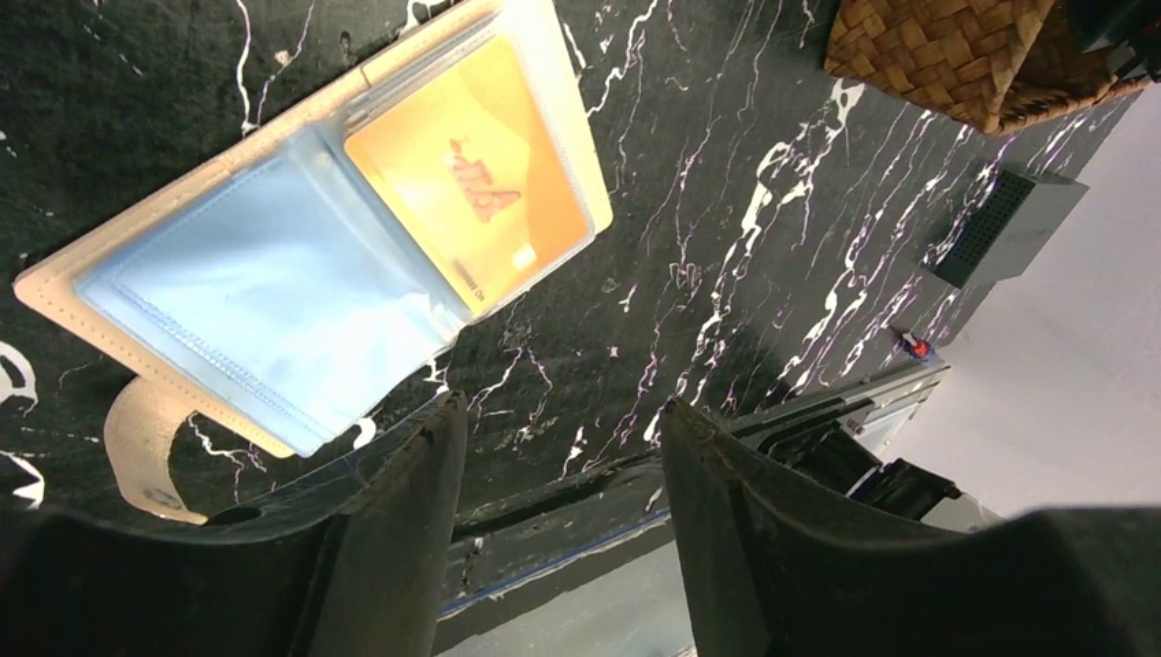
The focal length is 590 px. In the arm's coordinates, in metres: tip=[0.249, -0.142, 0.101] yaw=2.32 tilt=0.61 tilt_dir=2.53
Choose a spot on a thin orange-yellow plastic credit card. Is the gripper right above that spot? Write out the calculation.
Thin orange-yellow plastic credit card: pixel (457, 160)
Spot straight below the gripper: (433, 256)
Offset right in the image: about 0.012 m
Offset up in the image: about 0.031 m
Image right, in the arm's axes = (cos(yaw), sin(yaw)) = (cos(2.32), sin(2.32)) = (-0.681, 0.732)
Image up, in the arm's axes = (-sin(yaw), cos(yaw)) = (-0.732, -0.681)
Move = offset right * image right + offset up * image up = 0.012 * (-0.681, 0.732) + 0.031 * (-0.732, -0.681) = (-0.031, -0.012) m
Goal = tip + move = (0.249, -0.142) + (-0.031, -0.012) = (0.218, -0.154) m
Distance to move = sqrt((-0.031)^2 + (-0.012)^2) = 0.033 m
Lined up (within 0.02 m)? 0.033 >= 0.02, so no
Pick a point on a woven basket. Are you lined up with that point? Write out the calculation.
Woven basket: pixel (978, 58)
Spot straight below the gripper: (433, 256)
Offset right in the image: about 0.195 m
Offset up in the image: about 0.042 m
Image right, in the arm's axes = (cos(yaw), sin(yaw)) = (cos(2.32), sin(2.32)) = (-0.681, 0.732)
Image up, in the arm's axes = (-sin(yaw), cos(yaw)) = (-0.732, -0.681)
Move = offset right * image right + offset up * image up = 0.195 * (-0.681, 0.732) + 0.042 * (-0.732, -0.681) = (-0.164, 0.114) m
Goal = tip + move = (0.249, -0.142) + (-0.164, 0.114) = (0.085, -0.028) m
Distance to move = sqrt((-0.164)^2 + 0.114^2) = 0.200 m
Lined up (within 0.02 m)? 0.200 >= 0.02, so no
